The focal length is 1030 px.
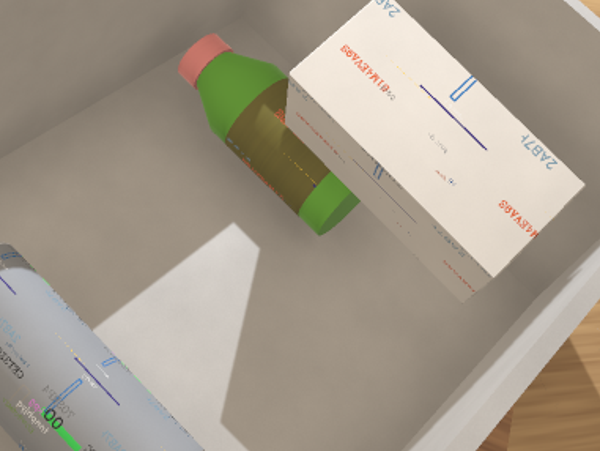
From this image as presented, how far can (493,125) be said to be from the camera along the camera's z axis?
18.30 inches

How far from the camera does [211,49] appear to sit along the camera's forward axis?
0.557 metres

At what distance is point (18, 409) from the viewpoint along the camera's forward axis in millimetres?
428

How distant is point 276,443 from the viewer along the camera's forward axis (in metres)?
0.498

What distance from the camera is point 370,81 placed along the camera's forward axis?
467mm

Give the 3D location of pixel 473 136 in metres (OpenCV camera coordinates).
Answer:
(0.079, -0.040, 0.463)

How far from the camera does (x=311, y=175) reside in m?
0.532

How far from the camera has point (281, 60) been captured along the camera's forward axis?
24.52 inches

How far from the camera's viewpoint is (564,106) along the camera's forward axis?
503 millimetres

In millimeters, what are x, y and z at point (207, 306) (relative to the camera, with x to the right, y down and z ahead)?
(-46, 40, 523)

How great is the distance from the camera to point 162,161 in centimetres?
55.9

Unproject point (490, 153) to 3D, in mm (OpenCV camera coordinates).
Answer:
(86, -32, 462)
